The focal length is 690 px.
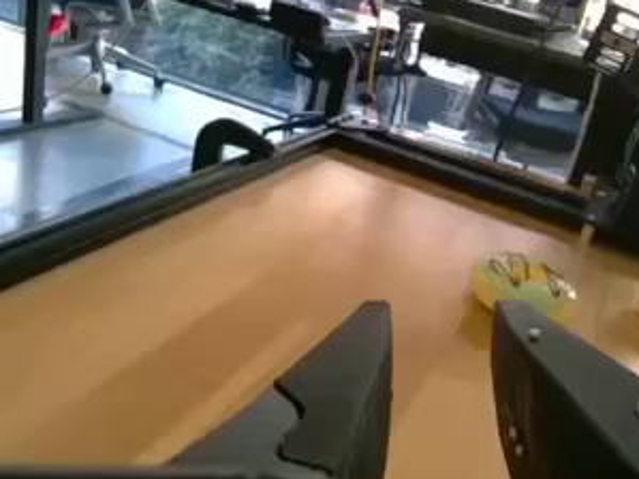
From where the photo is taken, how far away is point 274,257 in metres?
0.525

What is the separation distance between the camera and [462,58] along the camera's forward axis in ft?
4.272

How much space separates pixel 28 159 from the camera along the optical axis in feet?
8.500

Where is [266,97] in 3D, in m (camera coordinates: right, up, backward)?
(-0.234, 0.645, -3.149)

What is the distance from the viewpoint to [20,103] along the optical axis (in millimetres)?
2971

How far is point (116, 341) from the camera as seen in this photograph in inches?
15.48

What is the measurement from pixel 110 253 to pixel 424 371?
8.82 inches

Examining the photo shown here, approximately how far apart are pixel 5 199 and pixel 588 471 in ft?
7.915

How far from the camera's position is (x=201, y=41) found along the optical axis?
3200mm

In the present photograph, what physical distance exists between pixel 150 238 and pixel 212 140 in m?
0.266

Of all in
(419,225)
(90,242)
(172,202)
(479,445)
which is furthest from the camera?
(419,225)

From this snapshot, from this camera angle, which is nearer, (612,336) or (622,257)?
(612,336)

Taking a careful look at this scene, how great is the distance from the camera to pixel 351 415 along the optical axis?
0.068 metres

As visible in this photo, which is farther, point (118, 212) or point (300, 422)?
point (118, 212)

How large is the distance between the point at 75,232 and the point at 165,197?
94 millimetres

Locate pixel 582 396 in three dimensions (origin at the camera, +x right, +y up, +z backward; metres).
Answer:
(0.028, -0.017, -0.071)

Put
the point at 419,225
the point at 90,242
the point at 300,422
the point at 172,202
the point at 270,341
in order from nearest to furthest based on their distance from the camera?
the point at 300,422 < the point at 270,341 < the point at 90,242 < the point at 172,202 < the point at 419,225

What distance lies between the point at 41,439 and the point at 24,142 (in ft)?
8.613

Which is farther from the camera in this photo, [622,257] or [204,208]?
[622,257]

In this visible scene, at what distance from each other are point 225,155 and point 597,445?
71.7 cm

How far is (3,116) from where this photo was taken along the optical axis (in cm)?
282.4

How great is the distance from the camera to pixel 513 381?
0.091 m

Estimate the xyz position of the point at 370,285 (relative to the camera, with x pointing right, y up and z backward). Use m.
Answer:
(0.039, -0.034, -0.516)
